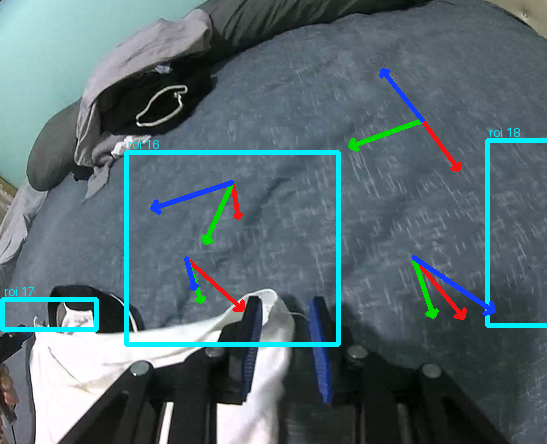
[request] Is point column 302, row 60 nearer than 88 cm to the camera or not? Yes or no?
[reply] yes
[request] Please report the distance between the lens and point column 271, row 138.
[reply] 25.2 cm
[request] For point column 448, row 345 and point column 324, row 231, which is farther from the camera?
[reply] point column 324, row 231
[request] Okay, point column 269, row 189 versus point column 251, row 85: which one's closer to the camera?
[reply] point column 269, row 189
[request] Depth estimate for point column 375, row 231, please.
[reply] 14.8 cm
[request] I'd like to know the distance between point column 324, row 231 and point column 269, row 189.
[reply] 6.6 cm
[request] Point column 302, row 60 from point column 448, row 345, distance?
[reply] 43.9 cm
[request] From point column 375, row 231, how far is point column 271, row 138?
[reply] 15.6 cm
